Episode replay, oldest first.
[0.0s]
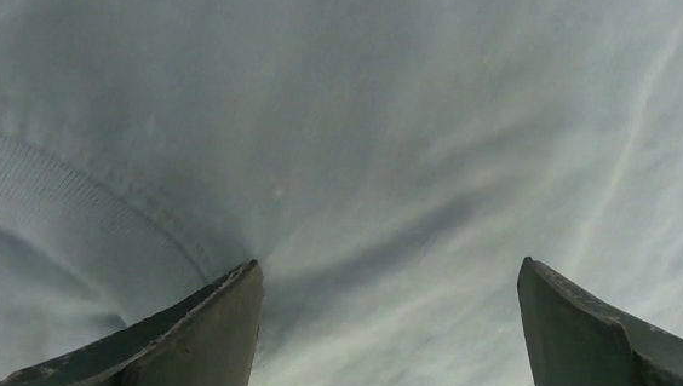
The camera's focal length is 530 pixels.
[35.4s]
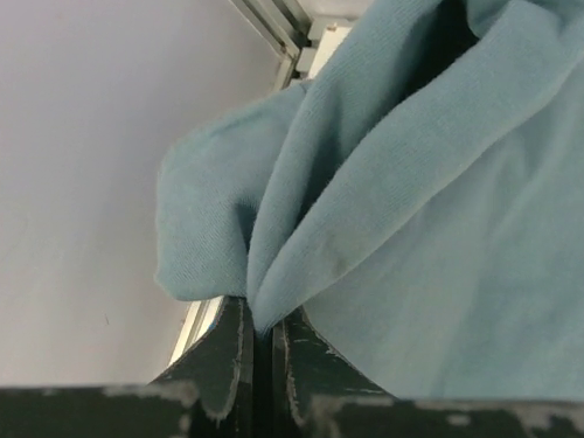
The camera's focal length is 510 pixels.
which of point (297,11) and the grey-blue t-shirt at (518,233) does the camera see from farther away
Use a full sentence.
Comparing how far point (297,11) and the grey-blue t-shirt at (518,233) are from the camera, the farther is point (297,11).
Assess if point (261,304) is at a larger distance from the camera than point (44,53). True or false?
False.
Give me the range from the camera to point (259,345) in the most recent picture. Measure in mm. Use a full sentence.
Point (259,345) in the most recent picture appears at a camera distance of 98 mm.
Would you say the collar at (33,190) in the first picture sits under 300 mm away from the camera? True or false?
True.
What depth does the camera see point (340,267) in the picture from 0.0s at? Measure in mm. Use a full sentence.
In camera coordinates, point (340,267) in the picture from 0.0s has a depth of 162 mm.
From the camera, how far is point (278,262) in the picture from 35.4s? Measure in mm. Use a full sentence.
The z-distance from the camera to point (278,262) in the picture from 35.4s is 116 mm.
